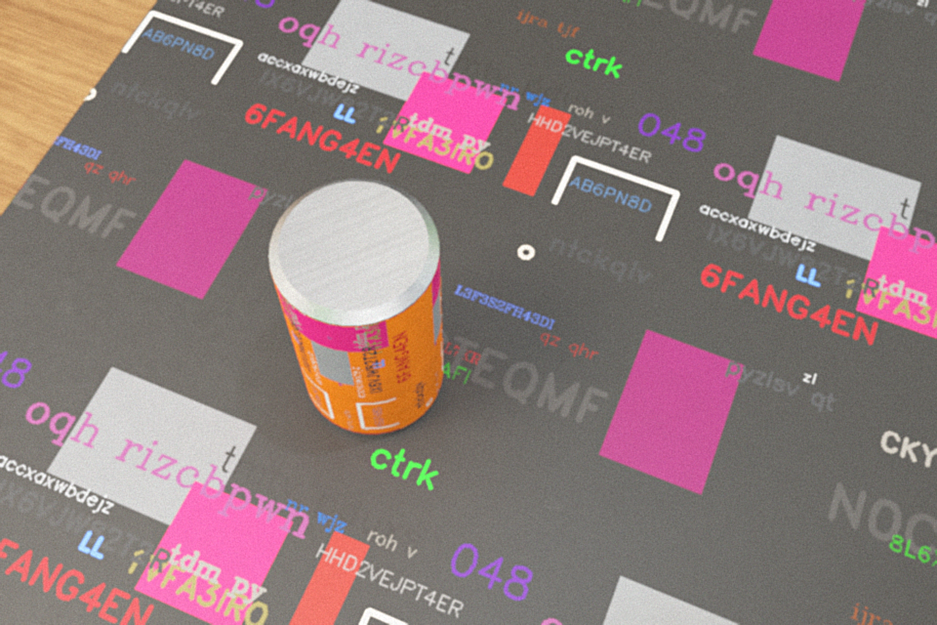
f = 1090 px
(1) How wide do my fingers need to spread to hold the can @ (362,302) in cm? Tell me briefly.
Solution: Around 6.3 centimeters, I'd say.
